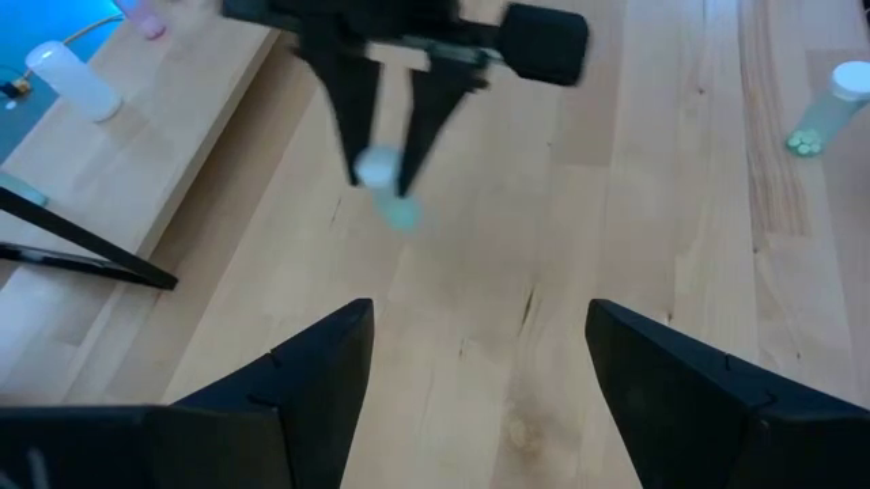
If this photo were flipped left to right, would the round cap near (850, 76) appear to the left or right of the small bottle near (56, 65)?
1) right
2) left

2) left

Going straight to the small bottle near (56, 65) from the round cap near (850, 76), does the wrist move toward the image's left or right side?
1) right
2) left

2) left

